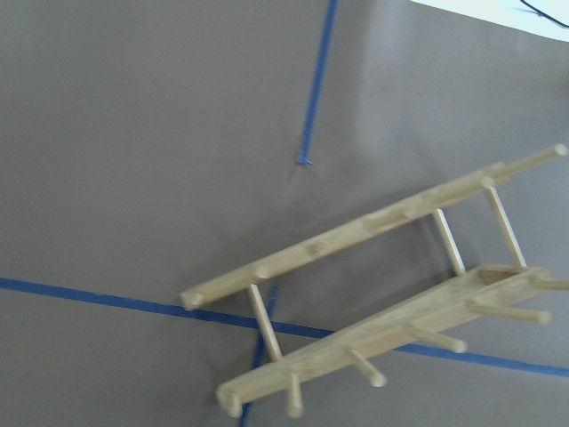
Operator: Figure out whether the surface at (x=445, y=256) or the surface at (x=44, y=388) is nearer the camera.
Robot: The surface at (x=44, y=388)
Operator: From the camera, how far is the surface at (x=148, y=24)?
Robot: 44.5 centimetres
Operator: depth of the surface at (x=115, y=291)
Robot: 41.5 centimetres
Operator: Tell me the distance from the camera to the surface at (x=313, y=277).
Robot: 45.4 centimetres
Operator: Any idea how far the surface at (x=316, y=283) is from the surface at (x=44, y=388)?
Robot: 27.1 centimetres
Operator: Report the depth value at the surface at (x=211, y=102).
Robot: 45.2 centimetres
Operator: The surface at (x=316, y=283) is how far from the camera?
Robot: 45.4 centimetres
